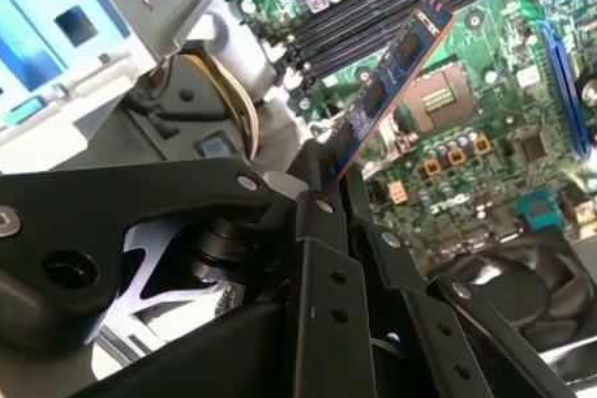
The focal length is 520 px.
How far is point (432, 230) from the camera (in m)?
0.404
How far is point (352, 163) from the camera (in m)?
0.151
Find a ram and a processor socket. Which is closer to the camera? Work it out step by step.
Ram: pixel (399, 67), depth: about 13.6 cm
Processor socket: pixel (437, 94), depth: about 34.2 cm
Comparison: 13.6 < 34.2
Closer: ram
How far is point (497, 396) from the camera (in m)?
0.098
